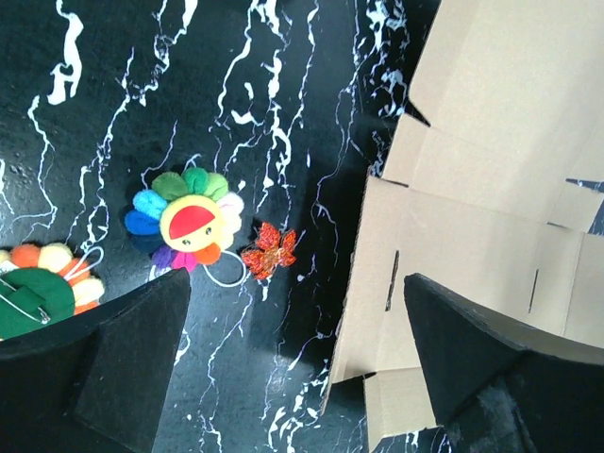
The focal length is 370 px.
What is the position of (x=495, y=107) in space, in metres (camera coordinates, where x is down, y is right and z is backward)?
(-0.126, 0.198, -0.375)

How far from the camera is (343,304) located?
1.050 ft

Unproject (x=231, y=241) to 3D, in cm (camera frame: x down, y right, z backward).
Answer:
(0.8, -5.1, -26.2)

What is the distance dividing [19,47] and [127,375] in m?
0.201

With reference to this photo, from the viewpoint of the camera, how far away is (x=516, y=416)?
0.075m

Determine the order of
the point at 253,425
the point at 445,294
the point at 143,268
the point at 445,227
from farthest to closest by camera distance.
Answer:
the point at 445,227 > the point at 253,425 > the point at 143,268 > the point at 445,294

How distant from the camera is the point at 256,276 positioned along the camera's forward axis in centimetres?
27.9

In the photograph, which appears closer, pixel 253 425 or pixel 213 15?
pixel 213 15

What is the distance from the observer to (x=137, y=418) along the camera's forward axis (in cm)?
10.2

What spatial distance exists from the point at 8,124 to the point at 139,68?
7.8 centimetres

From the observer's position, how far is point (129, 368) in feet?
0.317

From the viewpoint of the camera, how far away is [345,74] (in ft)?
0.986

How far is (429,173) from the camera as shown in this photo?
35.9cm

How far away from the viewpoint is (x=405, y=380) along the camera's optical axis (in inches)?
14.67

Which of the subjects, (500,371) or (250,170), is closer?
(500,371)

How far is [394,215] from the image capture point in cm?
34.2

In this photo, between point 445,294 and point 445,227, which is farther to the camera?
point 445,227

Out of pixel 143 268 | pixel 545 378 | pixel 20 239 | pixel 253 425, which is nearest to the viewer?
pixel 545 378

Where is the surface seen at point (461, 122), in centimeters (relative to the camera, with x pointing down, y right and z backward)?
(-10.7, 15.6, -36.2)

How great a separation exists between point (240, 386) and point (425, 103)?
28.1 cm

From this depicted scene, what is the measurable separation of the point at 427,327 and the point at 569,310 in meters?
0.550

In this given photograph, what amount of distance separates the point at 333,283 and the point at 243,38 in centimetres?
20.3

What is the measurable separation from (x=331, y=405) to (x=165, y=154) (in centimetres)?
25.8
